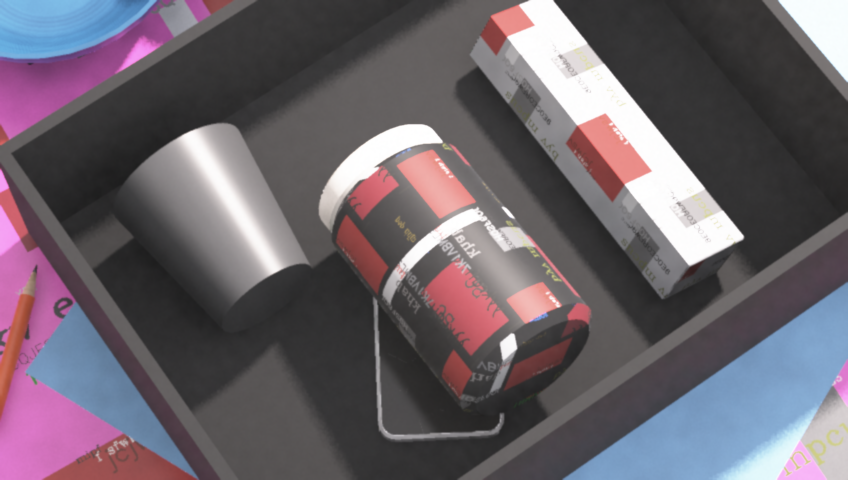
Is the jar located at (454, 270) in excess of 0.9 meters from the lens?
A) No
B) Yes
B) Yes
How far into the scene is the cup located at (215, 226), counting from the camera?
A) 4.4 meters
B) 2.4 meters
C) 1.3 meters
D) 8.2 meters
C) 1.3 meters
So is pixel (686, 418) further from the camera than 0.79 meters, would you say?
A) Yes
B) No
A) Yes
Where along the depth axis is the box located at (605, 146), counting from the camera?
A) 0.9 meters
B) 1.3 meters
B) 1.3 meters
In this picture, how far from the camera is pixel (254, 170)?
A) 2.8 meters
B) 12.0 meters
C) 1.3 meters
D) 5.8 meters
C) 1.3 meters
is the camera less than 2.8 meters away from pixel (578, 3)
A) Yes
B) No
A) Yes
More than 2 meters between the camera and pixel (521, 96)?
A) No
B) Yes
A) No
